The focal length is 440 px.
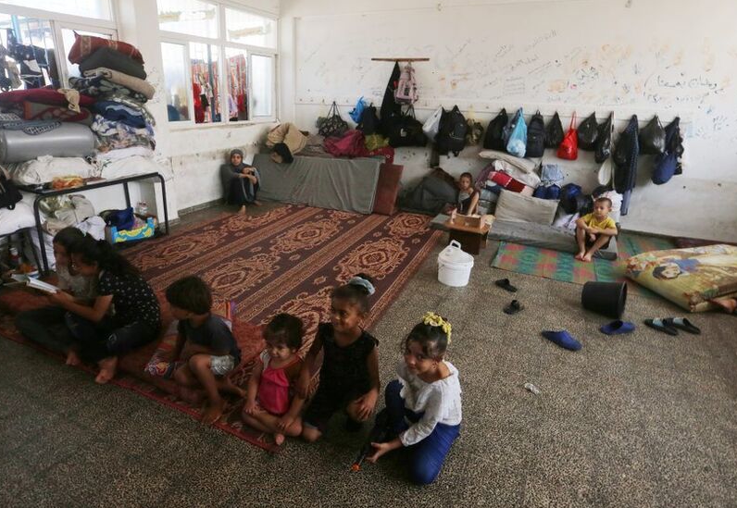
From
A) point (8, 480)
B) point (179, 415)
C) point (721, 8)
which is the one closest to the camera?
point (8, 480)

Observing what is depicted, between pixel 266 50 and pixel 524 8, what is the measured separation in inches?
132

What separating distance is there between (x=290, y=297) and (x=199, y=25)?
3740 millimetres

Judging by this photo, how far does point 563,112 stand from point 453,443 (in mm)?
4448

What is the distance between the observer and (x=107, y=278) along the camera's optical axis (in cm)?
219

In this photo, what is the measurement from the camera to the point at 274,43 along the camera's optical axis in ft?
20.3

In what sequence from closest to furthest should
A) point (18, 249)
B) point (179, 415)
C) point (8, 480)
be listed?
point (8, 480)
point (179, 415)
point (18, 249)

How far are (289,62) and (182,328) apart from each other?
5.19 meters

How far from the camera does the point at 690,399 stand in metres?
2.36

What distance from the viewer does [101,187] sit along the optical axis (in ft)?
12.7

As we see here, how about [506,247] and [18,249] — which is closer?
[18,249]

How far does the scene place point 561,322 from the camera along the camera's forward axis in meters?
3.10

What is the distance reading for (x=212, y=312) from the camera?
223 centimetres

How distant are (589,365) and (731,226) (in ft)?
12.1

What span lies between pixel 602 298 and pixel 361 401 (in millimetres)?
2145

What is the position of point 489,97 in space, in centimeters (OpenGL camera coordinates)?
(146, 190, -541)

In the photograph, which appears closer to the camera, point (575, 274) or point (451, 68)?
point (575, 274)

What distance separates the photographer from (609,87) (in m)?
4.94

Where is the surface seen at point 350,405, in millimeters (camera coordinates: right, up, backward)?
(-82, -676, -1940)

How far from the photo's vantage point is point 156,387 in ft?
7.23

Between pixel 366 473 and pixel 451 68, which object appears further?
pixel 451 68

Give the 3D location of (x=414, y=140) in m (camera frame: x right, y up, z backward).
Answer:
(0.59, 1.47, -5.71)

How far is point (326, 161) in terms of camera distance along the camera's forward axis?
5.65m
